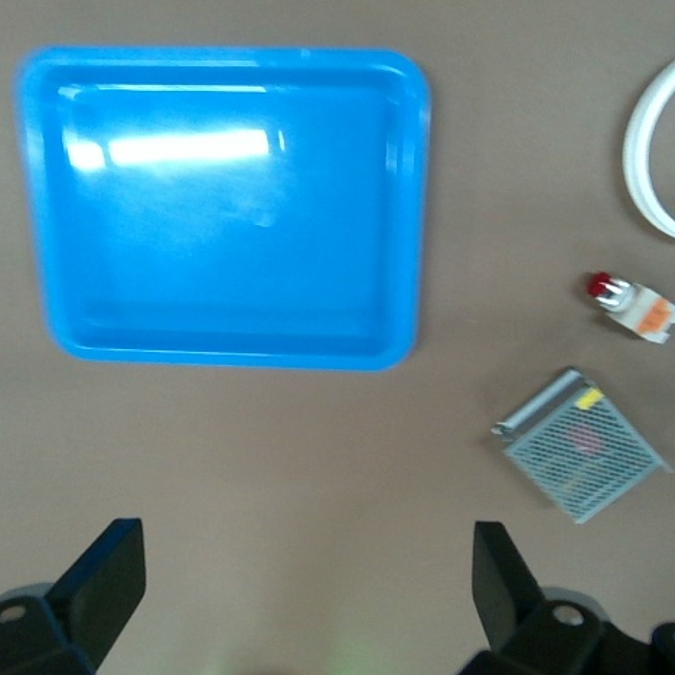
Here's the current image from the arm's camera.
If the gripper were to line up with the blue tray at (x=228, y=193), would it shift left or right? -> left
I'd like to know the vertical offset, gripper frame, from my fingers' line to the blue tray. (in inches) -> up: 6.4 inches
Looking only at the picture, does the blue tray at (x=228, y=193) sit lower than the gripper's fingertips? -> no
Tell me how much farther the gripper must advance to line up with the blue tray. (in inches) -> around 13.7 inches
